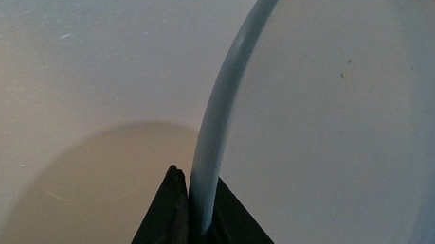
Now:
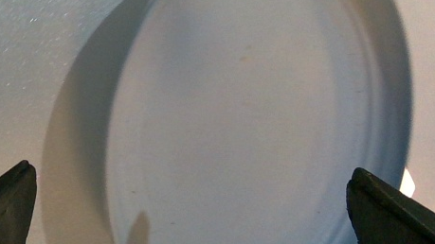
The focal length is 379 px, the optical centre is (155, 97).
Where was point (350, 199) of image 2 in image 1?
on the gripper
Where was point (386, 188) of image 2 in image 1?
on the gripper
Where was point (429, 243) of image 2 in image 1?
on the gripper
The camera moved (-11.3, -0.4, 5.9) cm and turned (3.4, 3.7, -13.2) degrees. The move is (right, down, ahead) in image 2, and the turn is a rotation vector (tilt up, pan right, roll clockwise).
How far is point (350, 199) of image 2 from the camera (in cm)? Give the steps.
Same point in image 1: it moves with the camera, so can't triangulate
Depth by eye: about 10.1 cm
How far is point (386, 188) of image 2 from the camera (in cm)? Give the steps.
Same point in image 1: it moves with the camera, so can't triangulate
Depth by eye: about 9.0 cm
